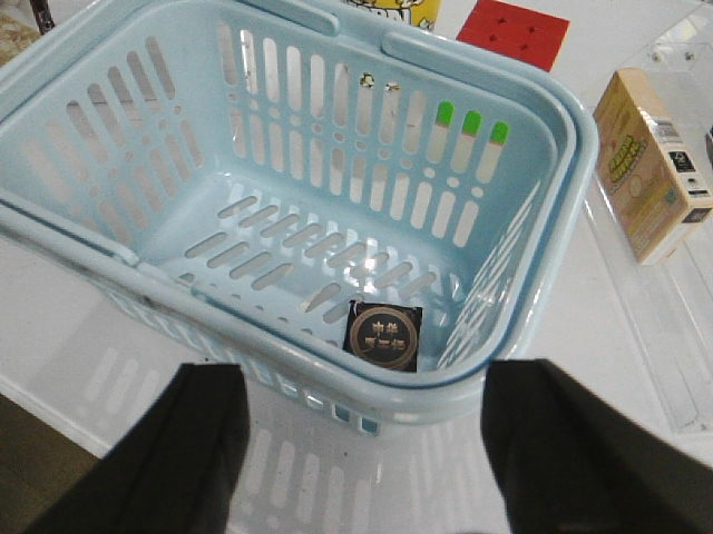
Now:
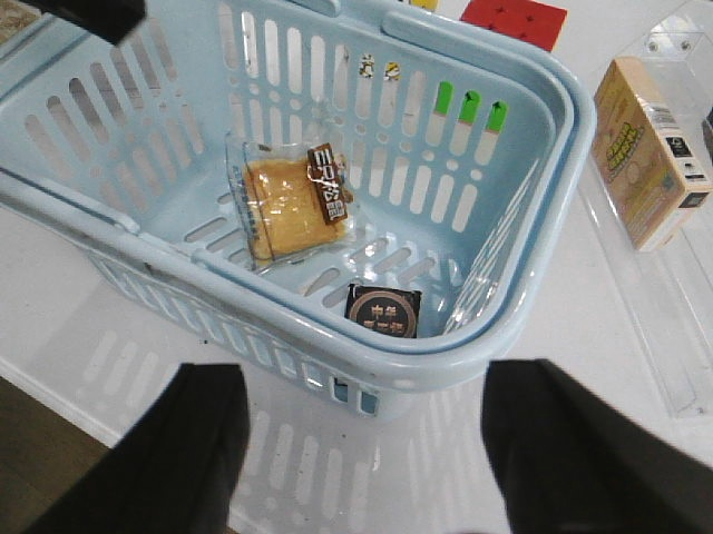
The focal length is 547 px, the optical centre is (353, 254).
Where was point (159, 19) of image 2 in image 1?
[158, 38]
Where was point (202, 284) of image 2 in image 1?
[201, 317]
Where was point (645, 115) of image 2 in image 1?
[648, 128]
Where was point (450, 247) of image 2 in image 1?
[451, 262]
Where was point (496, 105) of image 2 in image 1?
[497, 125]
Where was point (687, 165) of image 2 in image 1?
[691, 180]
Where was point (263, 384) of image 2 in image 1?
[264, 402]
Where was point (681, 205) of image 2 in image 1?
[684, 220]
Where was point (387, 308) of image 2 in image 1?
[388, 325]
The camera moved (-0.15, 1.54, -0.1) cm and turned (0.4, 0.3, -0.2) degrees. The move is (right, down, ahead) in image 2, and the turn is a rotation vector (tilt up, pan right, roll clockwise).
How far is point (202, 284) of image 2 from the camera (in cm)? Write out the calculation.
Match in image 1: (201, 317)
Lens distortion: small
Corrected for the turn = (201, 317) rotated by (-0.4, -0.3, 0.2) degrees = (198, 320)
Parallax in y = 320 - 284 = 36 px
Pixels from centre = 320 - 254 = 66 px
Depth = (focal length · move down - pixels from centre · move ahead) / parallax = (547 · 1.54 - 66 · (-0.1)) / 36 = (842.38 - (-6.6)) / 36 = 848.98 / 36 = 23.6 cm
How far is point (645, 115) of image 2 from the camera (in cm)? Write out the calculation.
Match in image 1: (648, 128)
Lens distortion: small
Corrected for the turn = (648, 128) rotated by (-0.4, -0.3, 0.2) degrees = (644, 133)
Parallax in y = 133 - 115 = 18 px
Pixels from centre = 133 - 254 = -121 px
Depth = (focal length · move down - pixels from centre · move ahead) / parallax = (547 · 1.54 - (-121) · (-0.1)) / 18 = (842.38 - 12.1) / 18 = 830.28 / 18 = 46.1 cm
